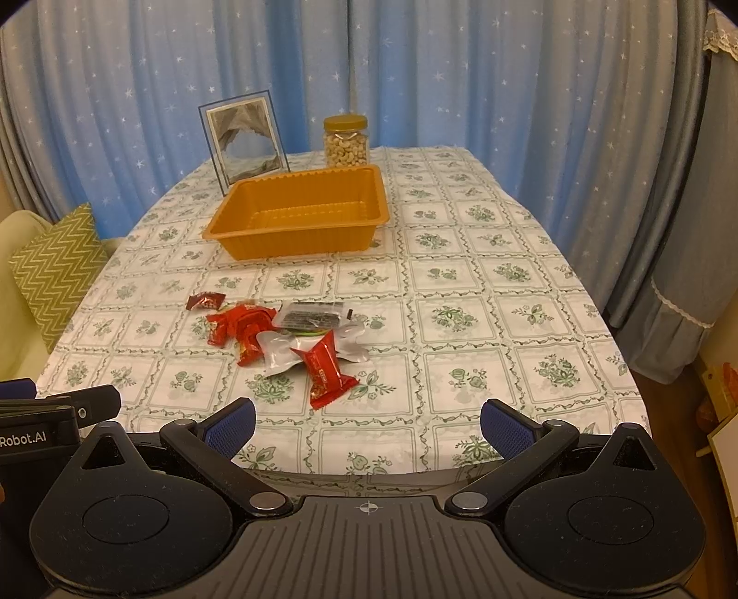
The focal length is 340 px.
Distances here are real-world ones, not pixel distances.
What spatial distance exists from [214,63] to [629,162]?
1443 millimetres

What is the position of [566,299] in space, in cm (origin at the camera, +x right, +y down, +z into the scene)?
(26.7, -2.6, 41.0)

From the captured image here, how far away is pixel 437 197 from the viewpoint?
24.93 inches

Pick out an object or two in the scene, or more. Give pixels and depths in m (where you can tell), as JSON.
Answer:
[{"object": "green zigzag cushion", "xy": [53, 267]}, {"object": "flowered tablecloth", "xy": [484, 276], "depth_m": 0.451}, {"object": "dark red sweet", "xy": [205, 301], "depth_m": 0.425}, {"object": "silver pouch", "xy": [286, 350], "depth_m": 0.355}, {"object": "orange tray", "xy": [230, 230]}, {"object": "long red packet", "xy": [325, 368], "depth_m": 0.317}]

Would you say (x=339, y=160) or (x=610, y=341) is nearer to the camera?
(x=610, y=341)

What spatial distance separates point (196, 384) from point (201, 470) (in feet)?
1.055

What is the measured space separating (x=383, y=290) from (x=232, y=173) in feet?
1.584

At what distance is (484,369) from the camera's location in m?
0.341

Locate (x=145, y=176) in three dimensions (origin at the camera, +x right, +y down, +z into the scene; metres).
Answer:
(-0.772, -0.494, 0.943)

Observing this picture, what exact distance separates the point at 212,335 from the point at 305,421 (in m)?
0.162

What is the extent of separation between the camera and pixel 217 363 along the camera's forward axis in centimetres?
36.5

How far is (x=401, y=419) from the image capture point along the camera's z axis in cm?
30.6

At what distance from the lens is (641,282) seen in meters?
1.126

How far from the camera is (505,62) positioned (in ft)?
2.524

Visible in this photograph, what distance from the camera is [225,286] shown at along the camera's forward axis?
1.532 feet

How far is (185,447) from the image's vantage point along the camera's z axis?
2.76 inches

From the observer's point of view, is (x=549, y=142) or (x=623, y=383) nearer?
(x=623, y=383)

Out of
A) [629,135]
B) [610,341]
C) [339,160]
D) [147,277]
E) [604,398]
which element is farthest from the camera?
[629,135]
